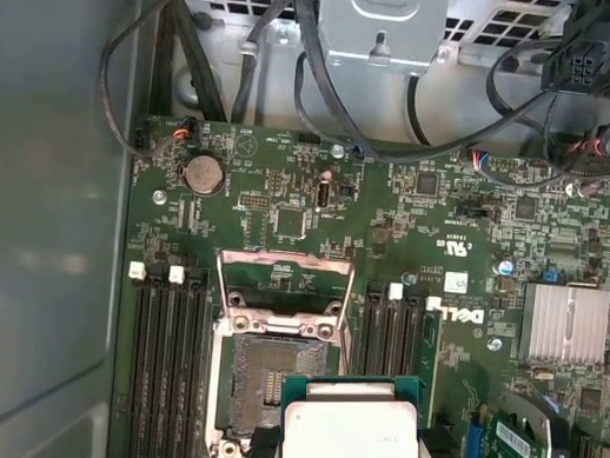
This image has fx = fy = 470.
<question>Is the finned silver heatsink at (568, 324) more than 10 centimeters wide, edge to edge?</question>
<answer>no</answer>
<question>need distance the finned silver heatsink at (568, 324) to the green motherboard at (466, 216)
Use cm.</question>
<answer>8 centimeters</answer>
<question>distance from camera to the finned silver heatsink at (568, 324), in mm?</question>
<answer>262 millimeters</answer>
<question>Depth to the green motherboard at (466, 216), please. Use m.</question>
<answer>0.26 meters</answer>
